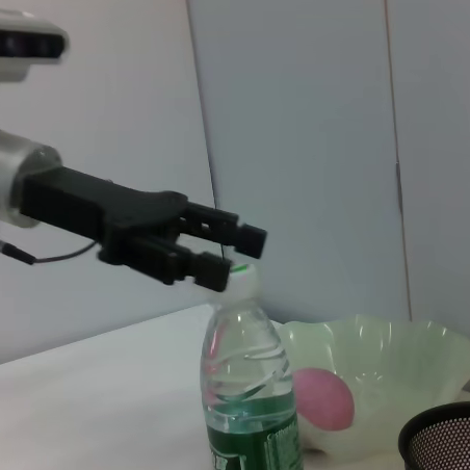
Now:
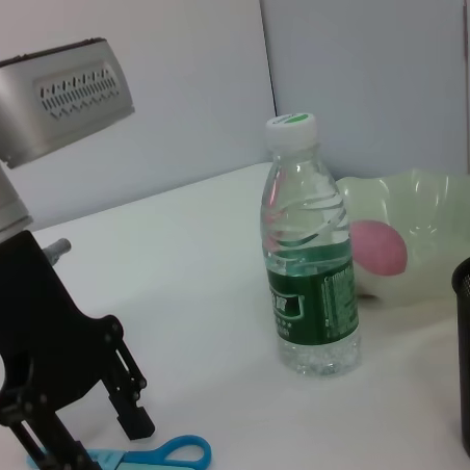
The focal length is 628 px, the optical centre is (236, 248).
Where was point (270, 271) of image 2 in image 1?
[210, 428]
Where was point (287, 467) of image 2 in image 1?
out of view
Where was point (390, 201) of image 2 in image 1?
[335, 346]
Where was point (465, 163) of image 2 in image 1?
[406, 310]
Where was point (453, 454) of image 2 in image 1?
out of view
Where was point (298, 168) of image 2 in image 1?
[239, 318]
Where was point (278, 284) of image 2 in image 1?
[218, 442]
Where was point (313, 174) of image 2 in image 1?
[254, 322]
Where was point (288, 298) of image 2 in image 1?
[229, 459]
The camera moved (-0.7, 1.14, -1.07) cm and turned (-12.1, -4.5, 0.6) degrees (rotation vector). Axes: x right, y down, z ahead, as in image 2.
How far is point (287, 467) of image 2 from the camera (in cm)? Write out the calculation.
In image 1: out of view, so can't triangulate
Estimated depth ≈ 36.9 cm
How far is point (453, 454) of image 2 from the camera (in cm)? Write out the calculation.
In image 1: out of view, so can't triangulate
Estimated depth ≈ 35.7 cm
